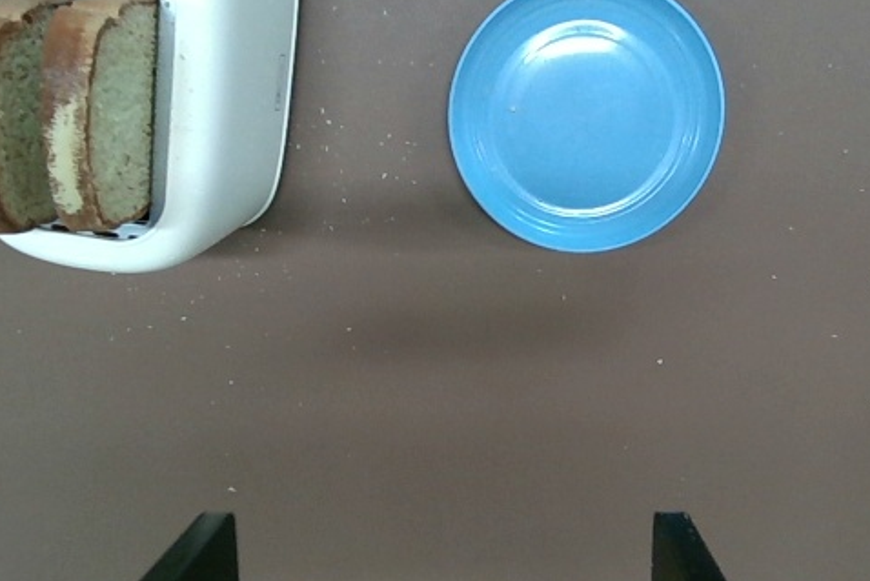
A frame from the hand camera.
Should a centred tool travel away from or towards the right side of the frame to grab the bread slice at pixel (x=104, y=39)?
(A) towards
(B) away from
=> (B) away from
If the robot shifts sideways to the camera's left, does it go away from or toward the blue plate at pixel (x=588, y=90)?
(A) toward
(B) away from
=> (B) away from
